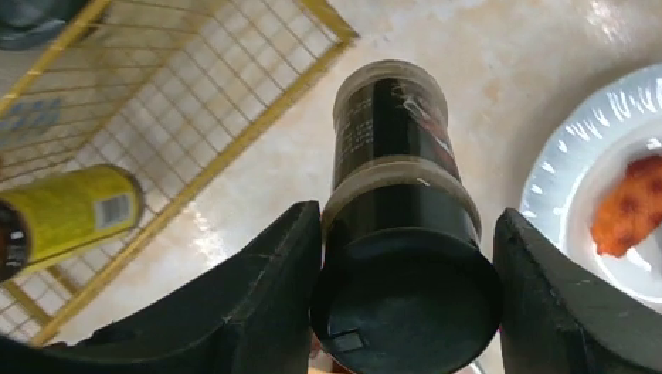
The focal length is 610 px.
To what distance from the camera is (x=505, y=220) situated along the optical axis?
0.13 metres

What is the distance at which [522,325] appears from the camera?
10.8cm

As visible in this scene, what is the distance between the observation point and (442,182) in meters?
0.14

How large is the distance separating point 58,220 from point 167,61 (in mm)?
135

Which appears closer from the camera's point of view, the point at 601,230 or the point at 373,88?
the point at 373,88

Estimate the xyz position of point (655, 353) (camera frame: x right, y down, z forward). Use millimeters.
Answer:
(35, 18, 63)

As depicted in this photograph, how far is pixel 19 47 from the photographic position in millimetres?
248

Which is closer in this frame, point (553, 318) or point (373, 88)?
point (553, 318)

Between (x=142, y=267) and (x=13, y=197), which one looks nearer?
(x=13, y=197)

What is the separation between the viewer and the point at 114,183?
0.34 metres

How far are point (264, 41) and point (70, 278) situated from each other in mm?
205

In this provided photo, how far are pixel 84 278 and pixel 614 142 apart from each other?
13.77 inches

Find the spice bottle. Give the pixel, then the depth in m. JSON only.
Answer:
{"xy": [394, 136], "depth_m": 0.160}

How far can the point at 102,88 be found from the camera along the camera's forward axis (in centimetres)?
38.1

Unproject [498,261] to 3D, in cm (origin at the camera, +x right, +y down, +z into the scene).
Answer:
(3.9, 1.7, 13.9)

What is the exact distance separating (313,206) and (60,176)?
20.8cm

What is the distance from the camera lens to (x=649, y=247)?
0.37 m

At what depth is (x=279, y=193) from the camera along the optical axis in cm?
40.2
